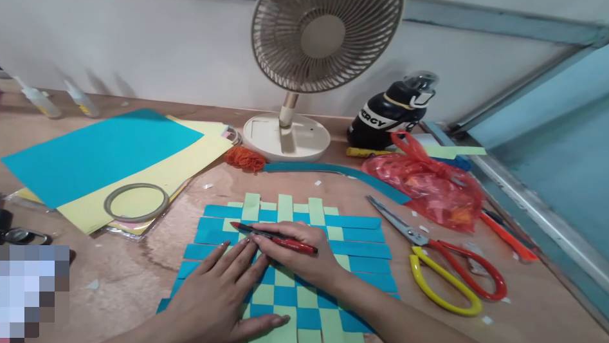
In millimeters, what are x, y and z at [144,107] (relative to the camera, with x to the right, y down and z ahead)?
(-398, -213, 440)

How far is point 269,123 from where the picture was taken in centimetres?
44.8

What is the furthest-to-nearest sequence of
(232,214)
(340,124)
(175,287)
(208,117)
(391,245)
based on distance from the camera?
(340,124)
(208,117)
(391,245)
(232,214)
(175,287)

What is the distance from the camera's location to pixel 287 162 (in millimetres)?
406

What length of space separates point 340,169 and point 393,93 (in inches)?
7.98

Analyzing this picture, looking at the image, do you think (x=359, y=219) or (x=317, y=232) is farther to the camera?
(x=359, y=219)

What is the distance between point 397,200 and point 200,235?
0.366 metres

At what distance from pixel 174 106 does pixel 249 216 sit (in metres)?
0.436

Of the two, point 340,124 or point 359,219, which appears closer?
point 359,219

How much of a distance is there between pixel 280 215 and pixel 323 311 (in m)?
0.171

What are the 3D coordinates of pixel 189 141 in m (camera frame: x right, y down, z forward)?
(-0.241, -0.086, 0.388)

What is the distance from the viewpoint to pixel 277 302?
9.52 inches

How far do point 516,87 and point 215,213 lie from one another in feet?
2.465

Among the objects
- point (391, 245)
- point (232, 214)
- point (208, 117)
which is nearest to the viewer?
point (232, 214)

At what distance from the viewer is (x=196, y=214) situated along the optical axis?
0.289 meters

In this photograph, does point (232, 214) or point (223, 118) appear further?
point (223, 118)

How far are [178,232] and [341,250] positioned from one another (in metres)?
0.250

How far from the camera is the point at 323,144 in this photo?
1.444ft

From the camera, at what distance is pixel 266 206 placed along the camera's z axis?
33.7 cm

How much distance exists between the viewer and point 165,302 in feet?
0.650

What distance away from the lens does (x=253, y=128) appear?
0.425 metres

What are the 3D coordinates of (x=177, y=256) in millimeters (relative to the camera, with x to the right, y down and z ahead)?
(-173, 155, 239)

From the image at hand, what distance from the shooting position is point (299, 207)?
1.158ft
